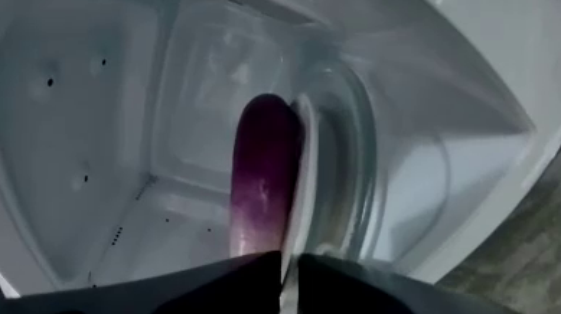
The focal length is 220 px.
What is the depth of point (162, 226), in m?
0.252
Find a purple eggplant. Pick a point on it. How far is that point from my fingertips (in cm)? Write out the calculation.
Where the fingertips would meet: at (280, 253), depth ~ 10.7 cm
Purple eggplant: at (264, 169), depth ~ 12.1 cm
Ahead = object depth - fingertip depth = 12.1 - 10.7 = 1.4 cm
Right of the fingertips ~ -0.9 cm
Down from the fingertips ~ -4.3 cm
Straight-line distance = sqrt(ahead**2 + right**2 + down**2) = sqrt(1.4**2 + (-0.9)**2 + (-4.3)**2) = 4.6 cm
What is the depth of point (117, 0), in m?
0.142
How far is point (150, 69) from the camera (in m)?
0.243
